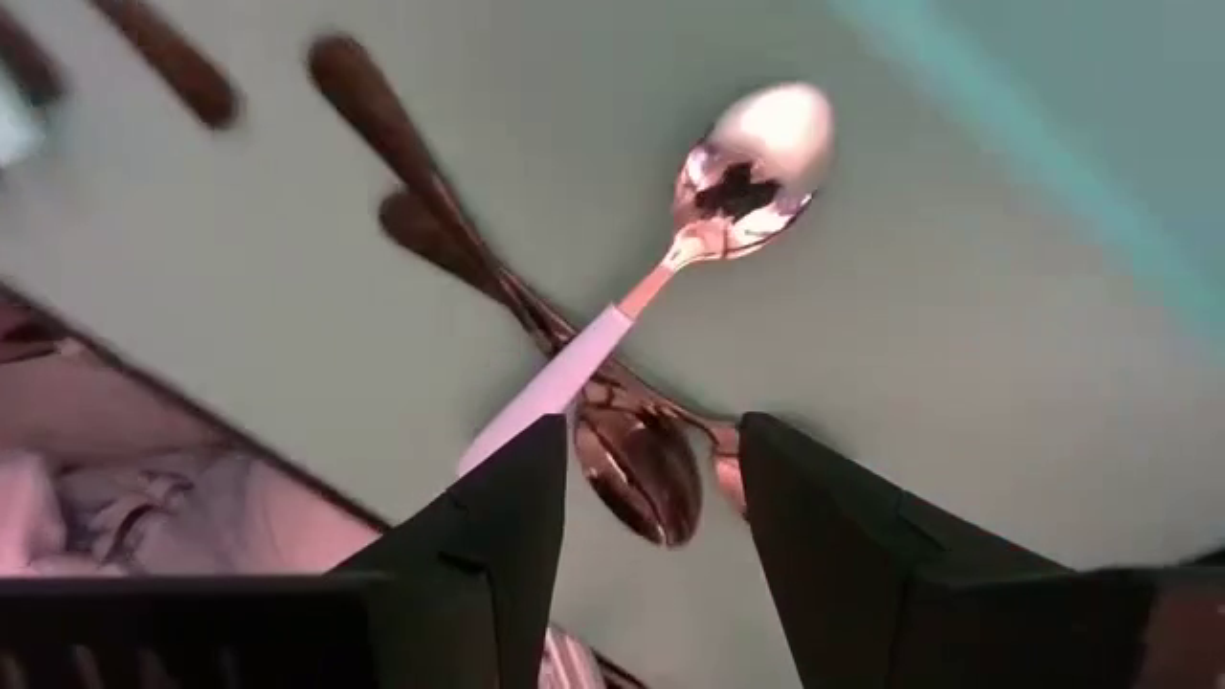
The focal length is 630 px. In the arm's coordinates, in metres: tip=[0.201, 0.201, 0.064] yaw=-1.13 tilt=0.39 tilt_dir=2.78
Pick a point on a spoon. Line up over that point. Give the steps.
Spoon: pixel (751, 178)
Going straight down, the gripper lands at: (724, 276)
Gap right in the image ≈ 0.004 m
Gap up in the image ≈ 0.029 m
Image right, in the arm's axes = (cos(yaw), sin(yaw)) = (cos(-1.13), sin(-1.13)) = (0.427, -0.904)
Image up, in the arm's axes = (-sin(yaw), cos(yaw)) = (0.904, 0.427)
Move = gap right · image right + gap up · image up = 0.004 · (0.427, -0.904) + 0.029 · (0.904, 0.427) = (0.028, 0.009) m
Goal = tip + move = (0.201, 0.201) + (0.028, 0.009) = (0.229, 0.210) m
Length of the move = √(0.028² + 0.009²) = 0.029 m
Lined up before the move (within 0.02 m)? 0.029 ≥ 0.02, so no
